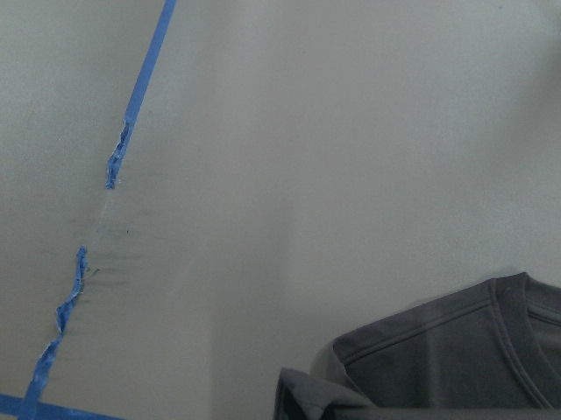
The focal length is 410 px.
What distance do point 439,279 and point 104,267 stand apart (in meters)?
0.220

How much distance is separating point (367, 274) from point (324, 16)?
22.1cm

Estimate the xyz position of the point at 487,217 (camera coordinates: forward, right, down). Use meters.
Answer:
(0.281, 0.142, 0.003)

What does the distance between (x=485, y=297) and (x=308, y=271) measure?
4.48 inches

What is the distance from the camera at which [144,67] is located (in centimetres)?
32.6

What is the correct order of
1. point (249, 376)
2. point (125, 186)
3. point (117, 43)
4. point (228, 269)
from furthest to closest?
point (117, 43) → point (125, 186) → point (228, 269) → point (249, 376)

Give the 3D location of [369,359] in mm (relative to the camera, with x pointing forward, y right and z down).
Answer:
(248, 54, 89)

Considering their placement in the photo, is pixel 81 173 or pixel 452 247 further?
pixel 81 173

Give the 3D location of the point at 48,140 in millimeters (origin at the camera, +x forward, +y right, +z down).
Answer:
(303, -173, -54)

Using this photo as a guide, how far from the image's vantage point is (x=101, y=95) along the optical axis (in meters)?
0.317

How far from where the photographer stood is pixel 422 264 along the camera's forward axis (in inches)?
10.60

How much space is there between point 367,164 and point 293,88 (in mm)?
85

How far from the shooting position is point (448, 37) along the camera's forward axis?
1.100 ft

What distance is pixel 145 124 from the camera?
1.008 ft

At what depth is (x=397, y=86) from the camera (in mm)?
318

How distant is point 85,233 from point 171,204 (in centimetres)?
6.1

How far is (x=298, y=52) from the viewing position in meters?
0.330

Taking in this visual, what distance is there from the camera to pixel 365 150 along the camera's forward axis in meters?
0.299

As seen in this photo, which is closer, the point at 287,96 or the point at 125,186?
the point at 125,186

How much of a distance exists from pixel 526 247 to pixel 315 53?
0.212 m

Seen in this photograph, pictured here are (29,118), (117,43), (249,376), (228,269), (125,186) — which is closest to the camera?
(249,376)

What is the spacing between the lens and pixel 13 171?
29.4 cm

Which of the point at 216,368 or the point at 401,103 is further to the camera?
the point at 401,103
